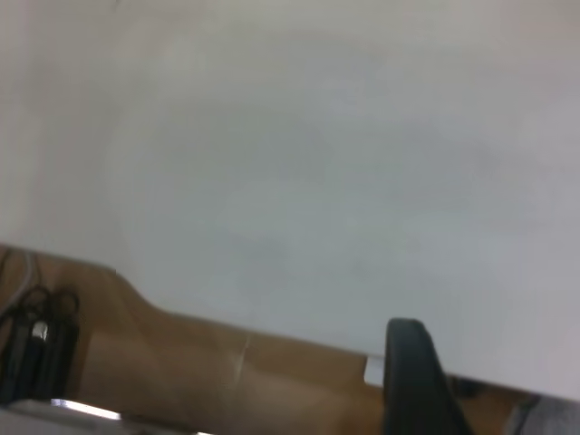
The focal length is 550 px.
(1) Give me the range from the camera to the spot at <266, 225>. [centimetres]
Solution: 43.6
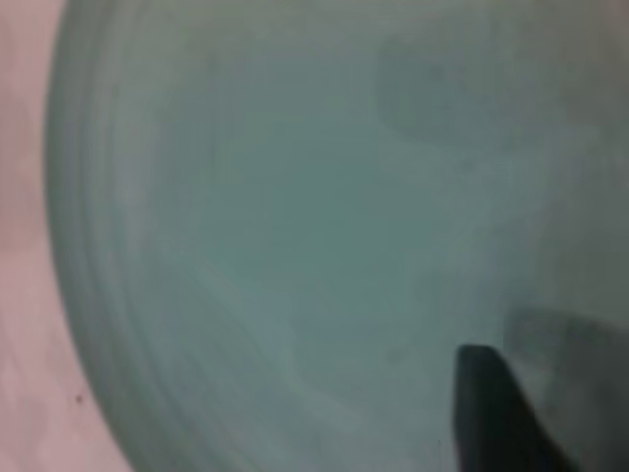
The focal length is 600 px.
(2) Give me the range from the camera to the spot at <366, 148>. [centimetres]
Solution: 14.9
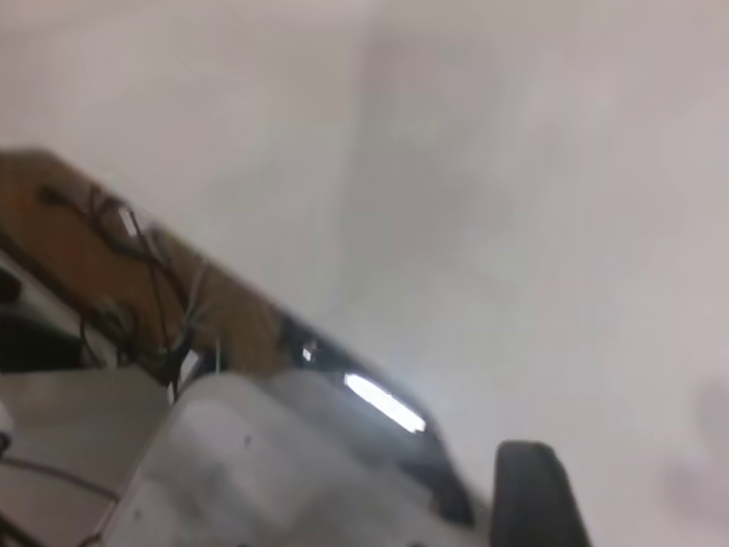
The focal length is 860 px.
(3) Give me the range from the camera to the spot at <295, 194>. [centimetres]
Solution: 51.1
